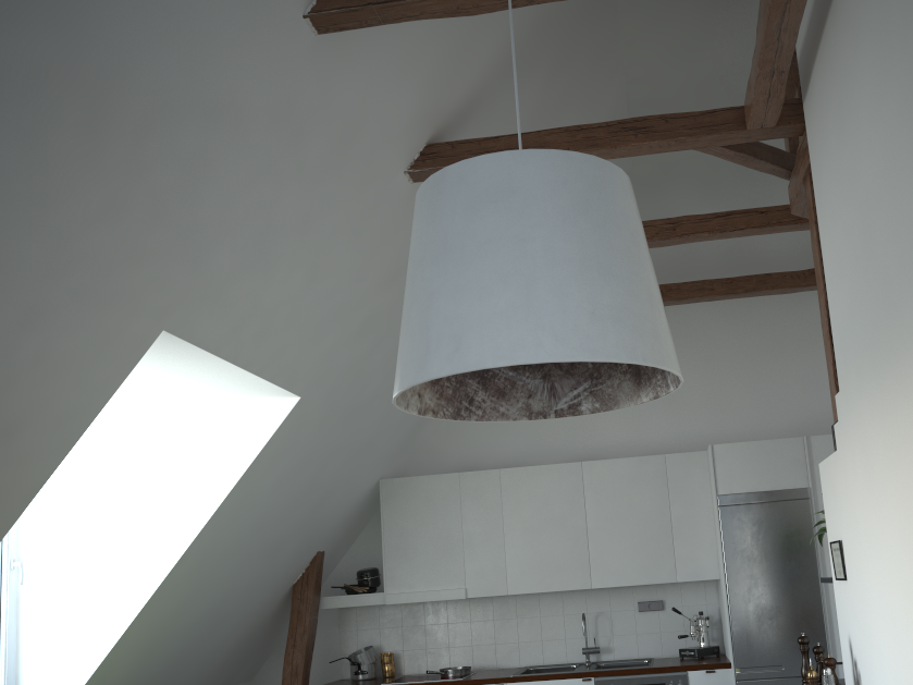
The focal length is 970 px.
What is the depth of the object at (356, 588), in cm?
725.6
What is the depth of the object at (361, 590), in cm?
720.9
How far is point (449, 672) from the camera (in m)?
6.90
